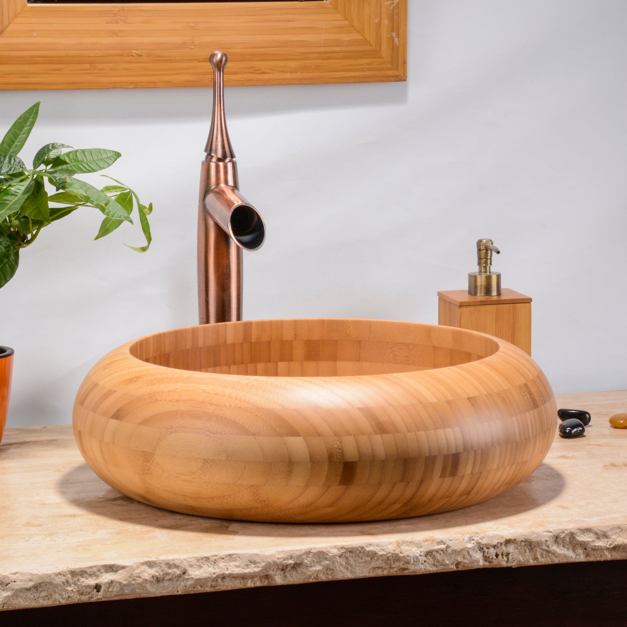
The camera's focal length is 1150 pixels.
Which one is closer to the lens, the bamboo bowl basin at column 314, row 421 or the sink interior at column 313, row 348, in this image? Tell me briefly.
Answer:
The bamboo bowl basin, I think.
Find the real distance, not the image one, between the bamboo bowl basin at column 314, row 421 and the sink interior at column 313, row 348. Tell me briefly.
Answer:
Around 0.302 m, point to point.
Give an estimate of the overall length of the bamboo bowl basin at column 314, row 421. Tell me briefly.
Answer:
Around 0.370 m long.
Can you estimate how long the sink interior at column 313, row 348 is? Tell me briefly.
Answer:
Roughly 0.363 m at its longest.
